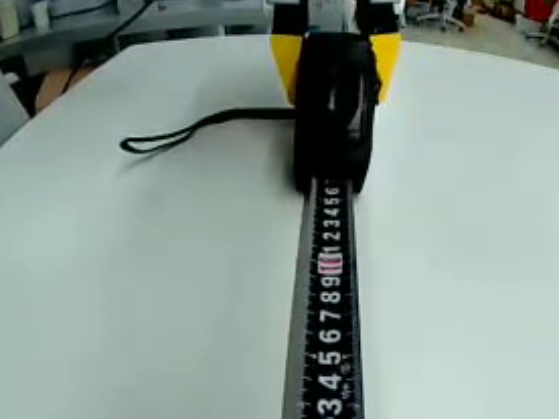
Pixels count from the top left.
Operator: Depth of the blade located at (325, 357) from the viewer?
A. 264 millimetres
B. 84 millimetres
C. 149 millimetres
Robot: C
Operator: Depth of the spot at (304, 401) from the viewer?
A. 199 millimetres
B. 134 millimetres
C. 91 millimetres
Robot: B
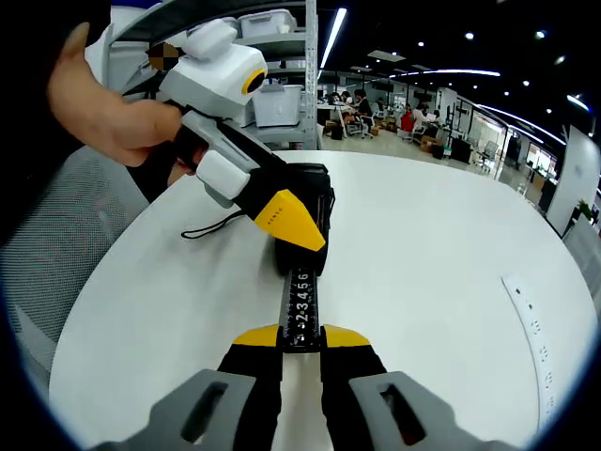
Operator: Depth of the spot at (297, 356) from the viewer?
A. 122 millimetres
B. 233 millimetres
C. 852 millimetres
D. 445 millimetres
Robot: A
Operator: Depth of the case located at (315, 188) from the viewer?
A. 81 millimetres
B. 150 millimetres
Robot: B
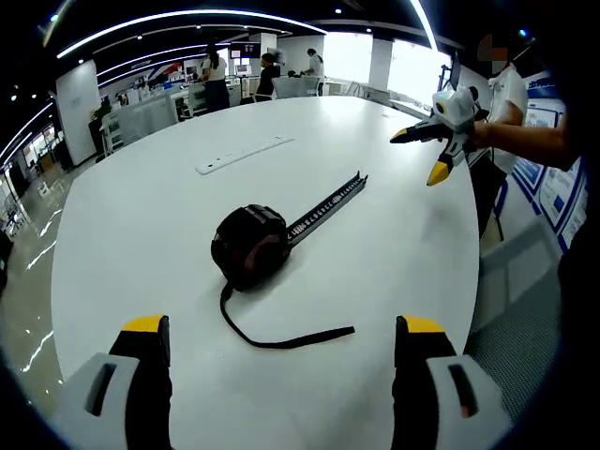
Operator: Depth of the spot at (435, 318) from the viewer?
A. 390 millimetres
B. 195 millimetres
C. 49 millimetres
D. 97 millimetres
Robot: B
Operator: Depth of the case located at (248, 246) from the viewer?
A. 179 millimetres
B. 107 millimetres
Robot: A
